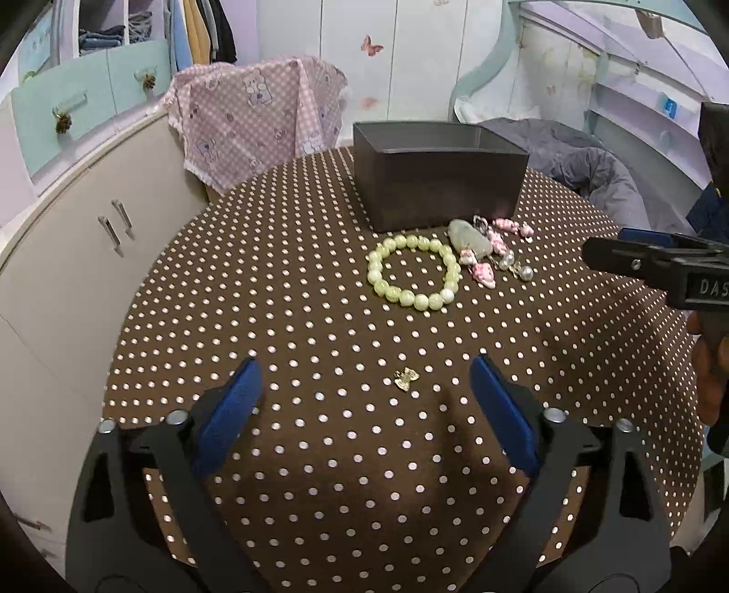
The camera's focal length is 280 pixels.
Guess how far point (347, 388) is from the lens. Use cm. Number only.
13.6
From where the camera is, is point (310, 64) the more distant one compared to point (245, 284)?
Yep.
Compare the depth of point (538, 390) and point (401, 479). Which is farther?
point (538, 390)
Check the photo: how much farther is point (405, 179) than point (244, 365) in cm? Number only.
8.9
